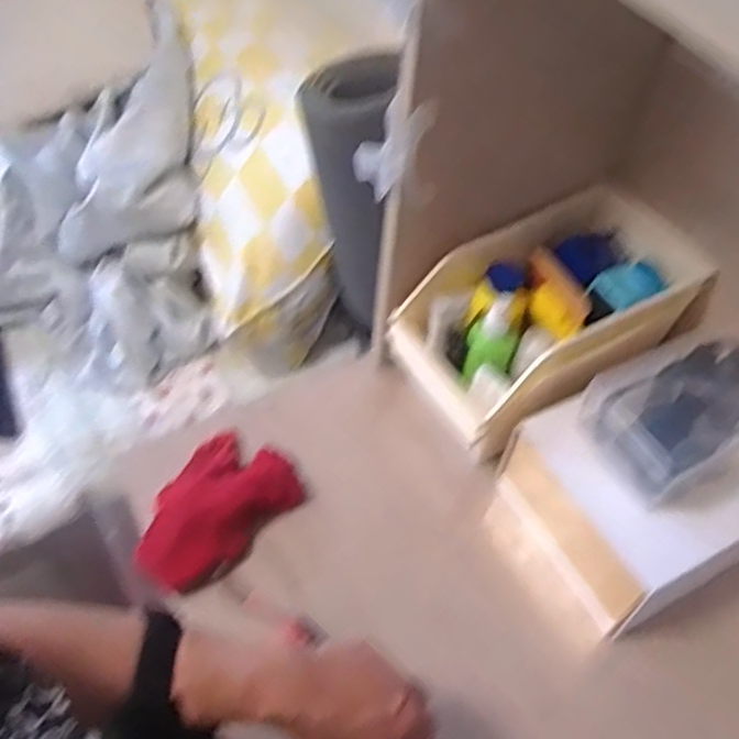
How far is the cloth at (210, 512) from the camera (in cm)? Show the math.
Edge pixels: (142, 574), (277, 449)
Real size ≈ 17.6 cm
Size in pixels = sqrt((277 - 142)^2 + (574 - 449)^2) = 184 px
Focal length ≈ 730 px
Depth = focal length * real size / size in pixels = 730 * 17.6 / 184 = 69.8 cm
